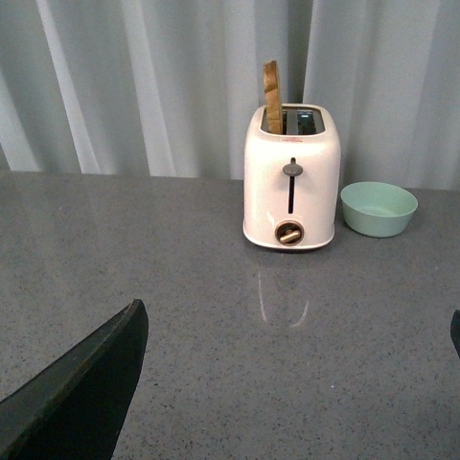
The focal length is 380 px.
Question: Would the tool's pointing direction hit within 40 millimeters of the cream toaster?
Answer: no

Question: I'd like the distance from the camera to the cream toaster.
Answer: 454 millimeters

